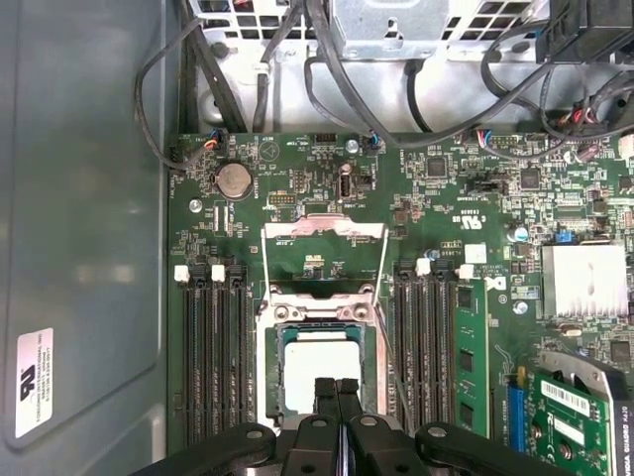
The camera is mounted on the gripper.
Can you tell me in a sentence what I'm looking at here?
A black robot gripper is poised over a processor on a green motherboard inside a computer case, with memory slots on both sides and cables along the top.
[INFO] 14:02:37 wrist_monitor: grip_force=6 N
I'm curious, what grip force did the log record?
The log recorded a grip force of 6 N.
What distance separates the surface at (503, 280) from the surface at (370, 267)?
81 millimeters
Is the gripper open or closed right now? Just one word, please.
Closed
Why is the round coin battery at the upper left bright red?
It isn't red; it's silvery grey.
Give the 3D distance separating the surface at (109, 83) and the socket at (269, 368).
168 millimeters
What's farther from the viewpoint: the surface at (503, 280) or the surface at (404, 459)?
The surface at (503, 280)
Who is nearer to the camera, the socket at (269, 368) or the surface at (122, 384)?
The surface at (122, 384)
